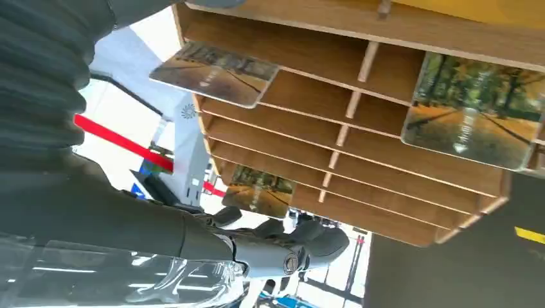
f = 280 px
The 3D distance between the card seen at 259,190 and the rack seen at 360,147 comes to 94 mm.
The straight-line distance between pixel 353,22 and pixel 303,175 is 131 mm.
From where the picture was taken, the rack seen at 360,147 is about 186 mm away.
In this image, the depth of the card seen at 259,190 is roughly 238 mm.
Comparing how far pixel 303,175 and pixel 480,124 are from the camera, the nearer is pixel 480,124.
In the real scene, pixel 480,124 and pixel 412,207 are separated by 99 mm, point to point.
